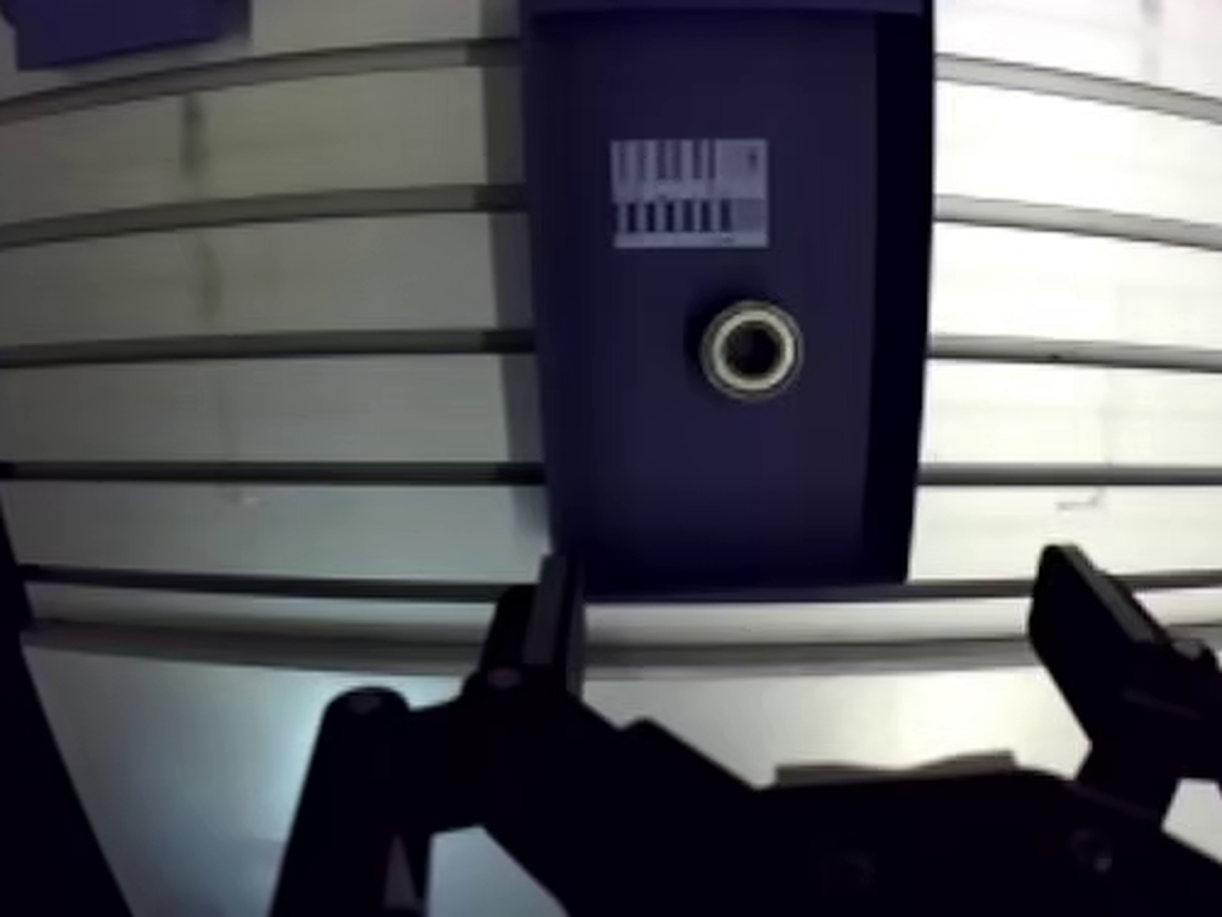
Q: I need the width of the barcode label at (689,193). Reply in plain English.
A: It's about 36 millimetres across.
Q: Depth to the dark blue tray at (618,488), please. Reply in plain English.
A: Its depth is about 335 millimetres.
Q: what is distance of the barcode label at (689,193) to the camera
Reply in plain English.
A: 296 millimetres or so.
Q: Let me know the length of the barcode label at (689,193). Reply in plain English.
A: 52 millimetres or so.
